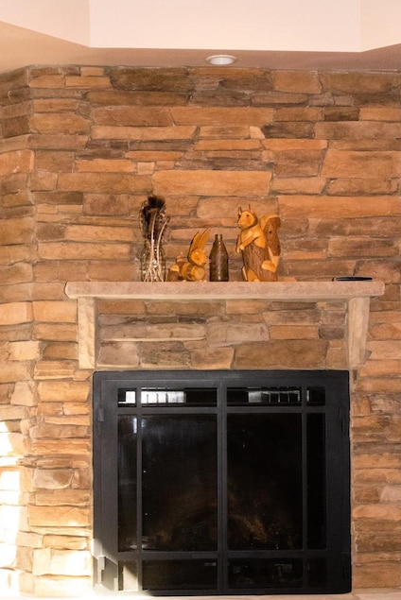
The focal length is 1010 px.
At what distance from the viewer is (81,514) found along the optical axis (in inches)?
165

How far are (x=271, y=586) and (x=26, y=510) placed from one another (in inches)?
42.5

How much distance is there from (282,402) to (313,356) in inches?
9.2

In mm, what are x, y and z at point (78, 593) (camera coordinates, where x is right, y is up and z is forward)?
(-506, -1214, 4134)

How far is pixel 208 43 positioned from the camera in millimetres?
4118

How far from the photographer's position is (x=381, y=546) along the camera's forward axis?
13.9 feet

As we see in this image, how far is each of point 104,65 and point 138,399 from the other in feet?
4.66

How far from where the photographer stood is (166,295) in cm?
410

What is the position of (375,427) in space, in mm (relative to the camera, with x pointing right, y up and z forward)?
(749, -545, 4292)

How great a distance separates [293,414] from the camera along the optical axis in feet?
14.1

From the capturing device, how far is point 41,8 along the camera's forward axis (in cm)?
395

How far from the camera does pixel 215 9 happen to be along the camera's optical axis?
13.5ft

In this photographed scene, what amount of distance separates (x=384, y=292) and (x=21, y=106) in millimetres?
1738

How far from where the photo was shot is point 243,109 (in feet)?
14.3

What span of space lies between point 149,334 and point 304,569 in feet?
3.90

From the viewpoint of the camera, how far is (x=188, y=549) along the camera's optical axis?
421 cm

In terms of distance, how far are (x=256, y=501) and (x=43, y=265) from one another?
1344 mm

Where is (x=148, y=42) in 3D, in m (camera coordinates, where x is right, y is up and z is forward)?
(-0.21, 1.03, 4.10)
